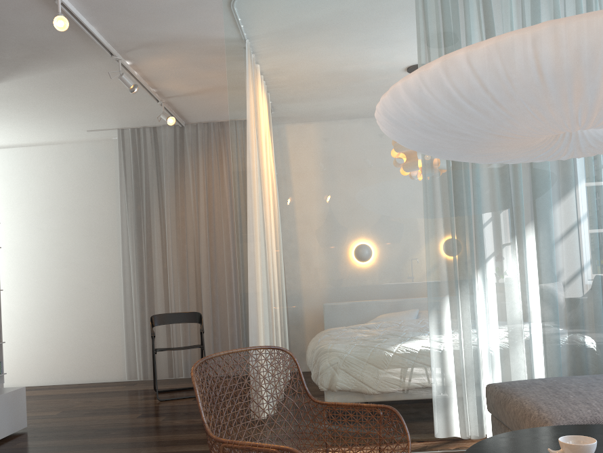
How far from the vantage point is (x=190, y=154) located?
6519 millimetres

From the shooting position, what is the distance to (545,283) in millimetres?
3330

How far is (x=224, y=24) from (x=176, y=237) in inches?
129

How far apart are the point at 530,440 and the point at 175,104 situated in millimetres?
4904

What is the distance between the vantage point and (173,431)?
415 cm

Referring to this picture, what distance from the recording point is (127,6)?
3.86 m

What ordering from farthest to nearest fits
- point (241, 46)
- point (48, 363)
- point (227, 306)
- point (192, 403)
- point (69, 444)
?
point (48, 363)
point (227, 306)
point (192, 403)
point (69, 444)
point (241, 46)

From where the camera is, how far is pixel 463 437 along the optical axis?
10.8 feet

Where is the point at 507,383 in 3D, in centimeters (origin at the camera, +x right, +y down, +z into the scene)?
(104, 79, 298)

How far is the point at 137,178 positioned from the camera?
6542mm

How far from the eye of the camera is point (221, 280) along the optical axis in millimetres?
6440

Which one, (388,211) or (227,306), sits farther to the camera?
(227,306)

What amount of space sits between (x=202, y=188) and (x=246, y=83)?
307 cm

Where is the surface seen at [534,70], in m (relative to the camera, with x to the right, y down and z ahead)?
(0.65, -0.43, 1.69)

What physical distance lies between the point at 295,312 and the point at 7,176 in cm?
504

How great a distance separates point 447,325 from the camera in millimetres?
3338

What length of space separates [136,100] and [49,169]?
1.95 m

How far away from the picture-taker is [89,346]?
676 cm

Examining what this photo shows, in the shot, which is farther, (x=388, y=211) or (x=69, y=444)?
(x=69, y=444)

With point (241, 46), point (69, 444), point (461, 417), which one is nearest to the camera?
point (461, 417)

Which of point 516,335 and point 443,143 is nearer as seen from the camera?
point 443,143

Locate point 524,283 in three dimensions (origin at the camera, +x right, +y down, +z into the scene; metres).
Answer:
(1.25, 0.32, 3.34)

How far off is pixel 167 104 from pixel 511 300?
12.7 ft
